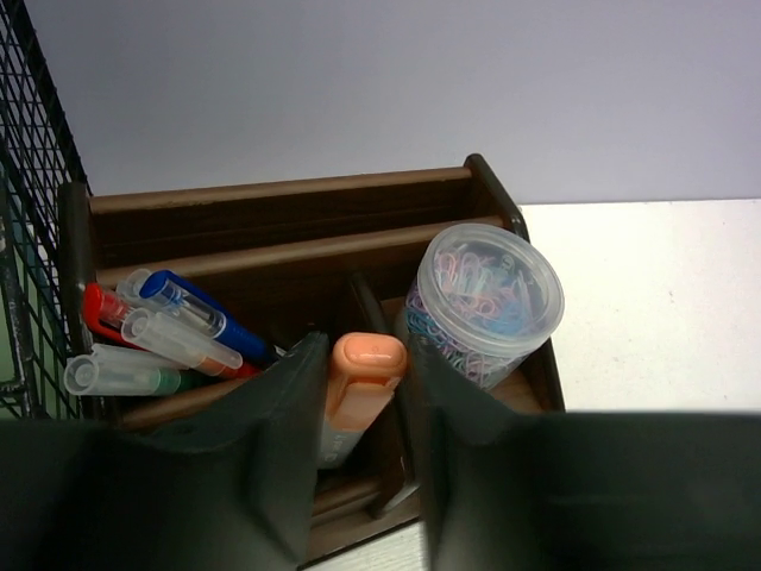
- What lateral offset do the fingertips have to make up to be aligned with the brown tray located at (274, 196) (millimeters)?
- left by 40mm
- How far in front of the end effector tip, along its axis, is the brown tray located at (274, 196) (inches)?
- about 2.8in
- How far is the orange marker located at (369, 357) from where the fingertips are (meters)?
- about 0.017m
